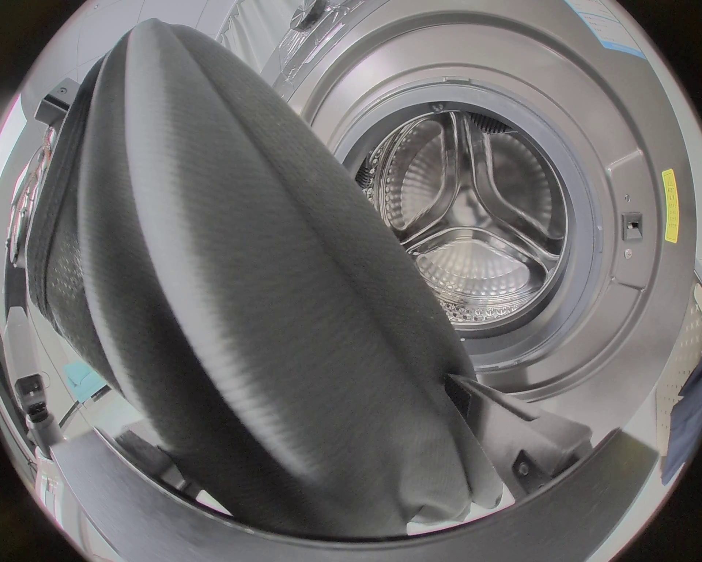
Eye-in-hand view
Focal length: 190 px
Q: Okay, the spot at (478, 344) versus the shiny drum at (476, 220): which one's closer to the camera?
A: the spot at (478, 344)
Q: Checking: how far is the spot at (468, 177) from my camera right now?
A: 33.0 centimetres
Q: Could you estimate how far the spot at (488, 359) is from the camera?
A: 18.1 centimetres
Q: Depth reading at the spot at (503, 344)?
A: 17.6 centimetres
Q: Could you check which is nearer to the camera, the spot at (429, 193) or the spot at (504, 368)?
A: the spot at (504, 368)
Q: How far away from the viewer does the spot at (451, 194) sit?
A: 37.1 centimetres
